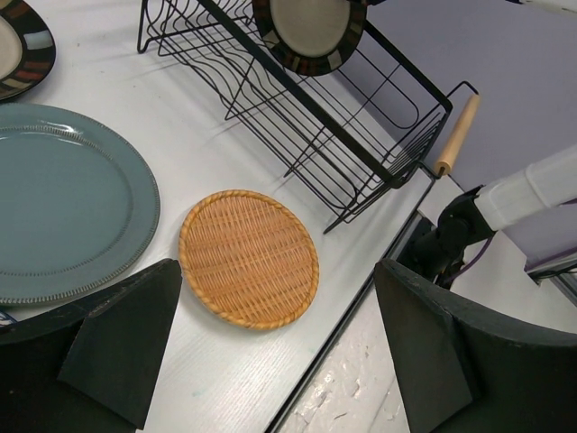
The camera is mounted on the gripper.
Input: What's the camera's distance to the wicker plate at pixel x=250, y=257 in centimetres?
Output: 42 cm.
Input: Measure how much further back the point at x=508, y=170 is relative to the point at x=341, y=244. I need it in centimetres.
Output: 20 cm.
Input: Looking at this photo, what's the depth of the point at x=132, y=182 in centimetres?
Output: 39 cm.
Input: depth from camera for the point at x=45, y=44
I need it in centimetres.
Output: 41 cm.
